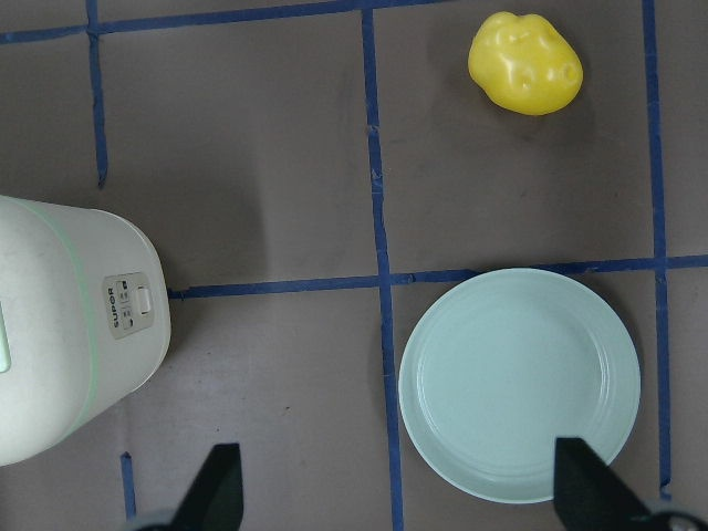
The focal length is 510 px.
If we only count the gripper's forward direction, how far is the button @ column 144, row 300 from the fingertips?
Estimated 231 mm.

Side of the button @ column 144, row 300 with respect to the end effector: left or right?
left

